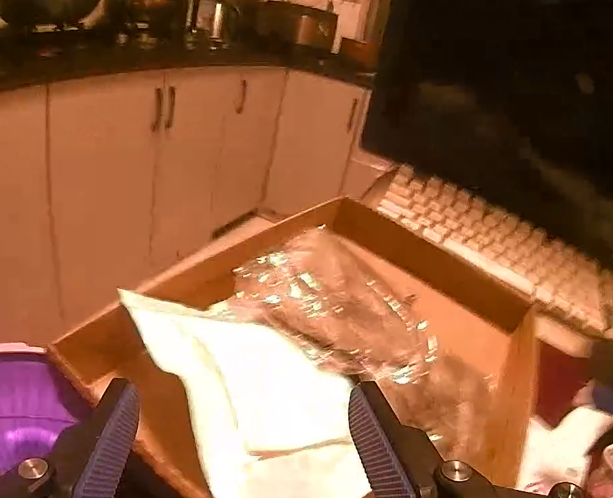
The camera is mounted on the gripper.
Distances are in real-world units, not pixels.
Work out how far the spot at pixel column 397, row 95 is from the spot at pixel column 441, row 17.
about 0.107 m

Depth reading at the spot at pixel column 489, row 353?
about 0.291 m

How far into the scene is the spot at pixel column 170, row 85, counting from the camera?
about 1.056 m

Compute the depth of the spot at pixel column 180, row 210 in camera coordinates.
about 1.318 m

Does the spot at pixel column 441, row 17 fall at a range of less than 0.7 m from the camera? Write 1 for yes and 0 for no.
1

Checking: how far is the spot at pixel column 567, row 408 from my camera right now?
about 0.266 m

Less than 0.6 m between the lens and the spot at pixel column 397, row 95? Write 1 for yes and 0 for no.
1

